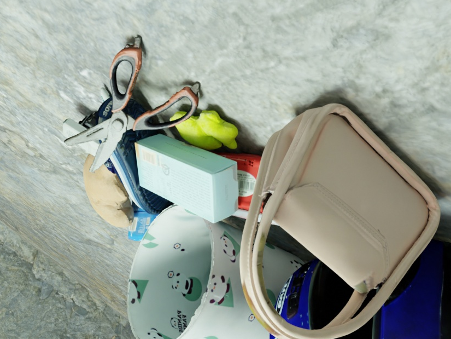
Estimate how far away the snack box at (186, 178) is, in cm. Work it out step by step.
Endpoints: (136, 158), (238, 197)
True size ~ 15.7 cm
Apparent size = sqrt((238 - 136)**2 + (197 - 158)**2) = 109 px
Focal length ~ 500 px
Distance = focal length * true size / apparent size = 500 * 15.7 / 109 = 72.0 cm
